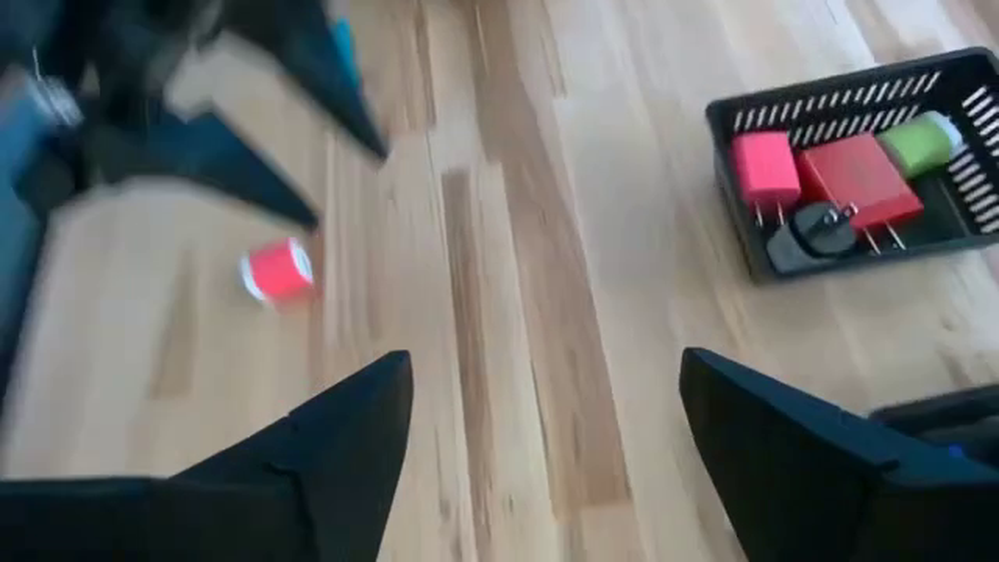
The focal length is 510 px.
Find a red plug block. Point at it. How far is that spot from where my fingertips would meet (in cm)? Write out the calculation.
Where the fingertips would meet: at (559, 370), depth ≈ 10.9 cm
Red plug block: at (760, 149), depth ≈ 29.5 cm
Forward = object depth - fingertip depth = 29.5 - 10.9 = 18.6 cm
Right of the fingertips ≈ 13.6 cm
Down from the fingertips ≈ -9.8 cm
Straight-line distance = sqrt(forward^2 + right^2 + down^2) = sqrt(18.6^2 + 13.6^2 + (-9.8)^2) = 25.0 cm
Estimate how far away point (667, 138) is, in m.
0.349
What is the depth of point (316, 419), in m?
0.072
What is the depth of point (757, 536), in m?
0.081
